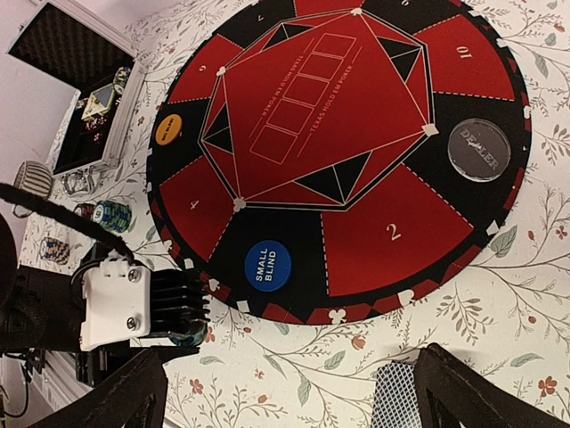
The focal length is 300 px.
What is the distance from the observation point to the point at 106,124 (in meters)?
0.459

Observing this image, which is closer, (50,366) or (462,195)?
(462,195)

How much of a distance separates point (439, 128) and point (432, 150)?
0.024 metres

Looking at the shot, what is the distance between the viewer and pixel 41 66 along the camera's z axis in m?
0.427

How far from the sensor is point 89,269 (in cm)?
15.6

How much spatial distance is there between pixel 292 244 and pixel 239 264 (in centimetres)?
5.9

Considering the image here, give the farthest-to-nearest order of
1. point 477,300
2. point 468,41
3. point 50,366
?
point 50,366 → point 468,41 → point 477,300

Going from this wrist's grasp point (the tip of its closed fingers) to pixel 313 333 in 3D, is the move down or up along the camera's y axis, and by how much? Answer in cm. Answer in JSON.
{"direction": "down", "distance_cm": 5.3}

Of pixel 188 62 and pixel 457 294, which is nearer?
pixel 457 294

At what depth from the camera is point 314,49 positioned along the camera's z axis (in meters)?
0.336

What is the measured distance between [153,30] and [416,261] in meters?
0.664

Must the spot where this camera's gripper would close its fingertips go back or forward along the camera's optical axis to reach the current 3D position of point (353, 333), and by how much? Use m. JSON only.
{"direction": "forward", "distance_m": 0.146}

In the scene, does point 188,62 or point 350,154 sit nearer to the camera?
point 350,154

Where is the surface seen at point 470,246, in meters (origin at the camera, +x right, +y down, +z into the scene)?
(0.152, 0.028, 0.218)

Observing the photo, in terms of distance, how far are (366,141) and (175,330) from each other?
0.232 metres

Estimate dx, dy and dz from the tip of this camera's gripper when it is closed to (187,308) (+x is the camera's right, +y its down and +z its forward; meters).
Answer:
(-0.049, -0.007, 0.043)

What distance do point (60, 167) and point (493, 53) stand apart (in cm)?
69.0

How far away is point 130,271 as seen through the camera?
142 mm

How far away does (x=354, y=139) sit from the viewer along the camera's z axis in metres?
0.285

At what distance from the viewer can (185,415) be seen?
0.902ft

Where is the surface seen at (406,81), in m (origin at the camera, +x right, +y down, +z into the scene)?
(0.124, -0.136, 0.279)

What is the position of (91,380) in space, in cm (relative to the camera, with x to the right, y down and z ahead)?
(-13.1, 11.2, 15.3)

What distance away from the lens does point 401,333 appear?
224 mm

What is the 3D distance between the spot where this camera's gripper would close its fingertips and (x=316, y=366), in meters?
0.173

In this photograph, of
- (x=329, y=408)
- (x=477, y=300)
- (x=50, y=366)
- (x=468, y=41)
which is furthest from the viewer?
(x=50, y=366)

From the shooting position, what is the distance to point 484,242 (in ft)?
0.703

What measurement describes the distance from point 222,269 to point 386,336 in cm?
17.1
